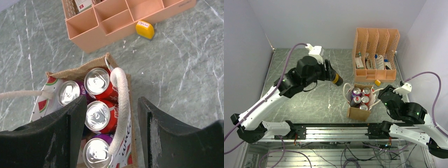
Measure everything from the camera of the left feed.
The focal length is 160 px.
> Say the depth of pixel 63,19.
548 mm
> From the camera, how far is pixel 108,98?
325 mm
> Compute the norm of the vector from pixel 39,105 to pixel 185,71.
328 mm
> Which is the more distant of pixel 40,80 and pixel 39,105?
Pixel 40,80
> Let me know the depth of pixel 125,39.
447 mm
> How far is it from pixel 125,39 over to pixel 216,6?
240 mm
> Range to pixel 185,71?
372 mm
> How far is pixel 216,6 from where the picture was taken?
381 mm
